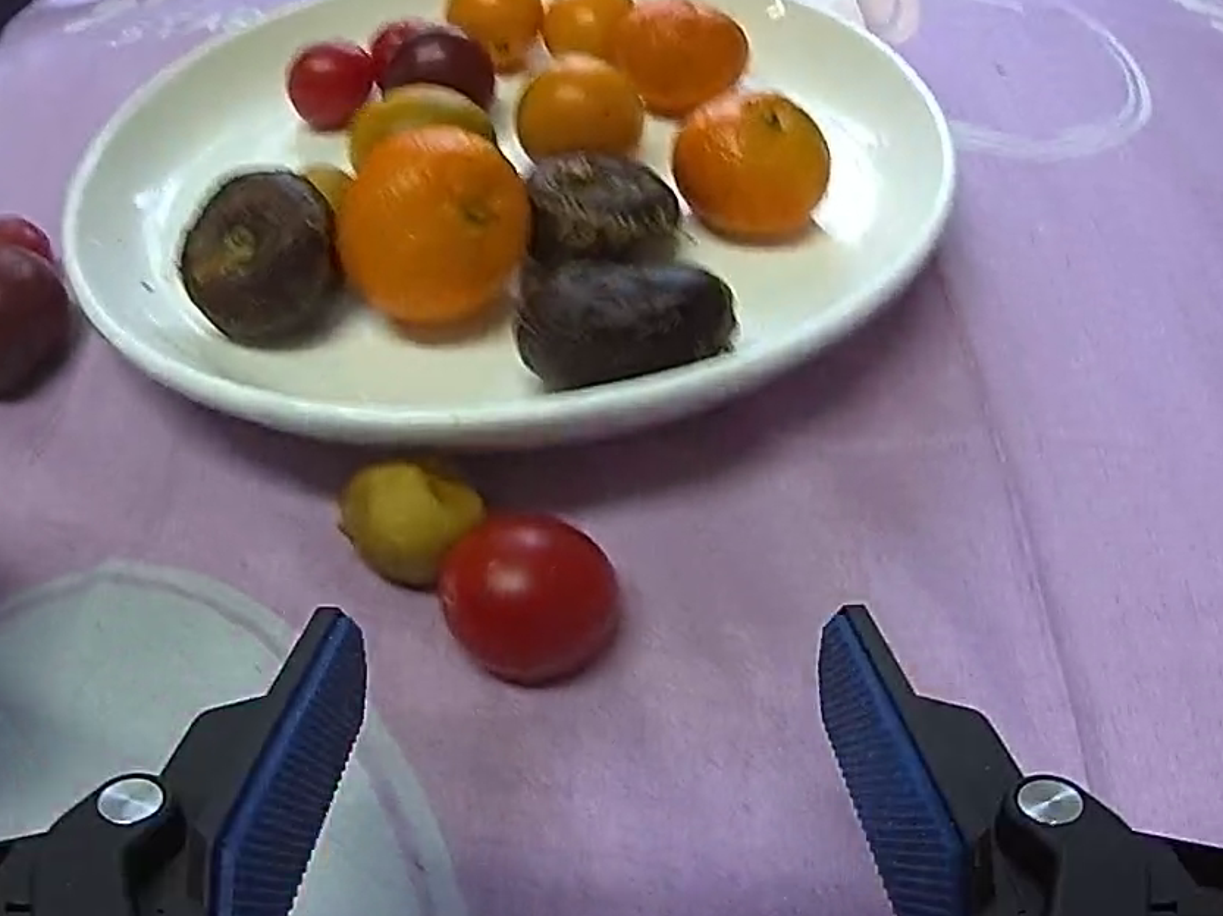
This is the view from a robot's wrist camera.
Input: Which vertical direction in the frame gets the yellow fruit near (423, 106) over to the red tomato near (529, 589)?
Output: Down.
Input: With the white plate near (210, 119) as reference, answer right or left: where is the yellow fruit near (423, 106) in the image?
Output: Right.
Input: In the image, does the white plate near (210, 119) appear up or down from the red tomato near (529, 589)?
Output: Up.
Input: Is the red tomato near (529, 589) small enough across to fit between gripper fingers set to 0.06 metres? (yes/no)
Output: Yes.
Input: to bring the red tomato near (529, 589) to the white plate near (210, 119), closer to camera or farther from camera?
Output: Farther.
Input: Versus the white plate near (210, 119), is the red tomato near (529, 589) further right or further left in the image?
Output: Right.
